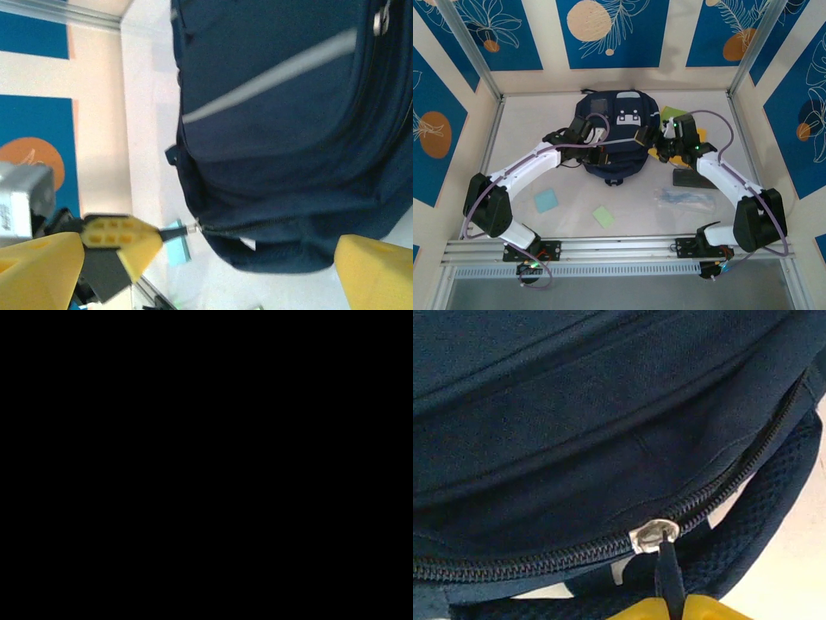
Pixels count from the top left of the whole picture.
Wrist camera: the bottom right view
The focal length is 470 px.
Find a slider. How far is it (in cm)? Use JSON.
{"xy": [649, 537], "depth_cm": 13.1}
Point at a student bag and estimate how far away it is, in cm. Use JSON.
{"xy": [550, 344], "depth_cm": 15.3}
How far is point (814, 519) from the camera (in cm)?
28.0
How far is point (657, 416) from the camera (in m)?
0.172
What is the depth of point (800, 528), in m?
0.276
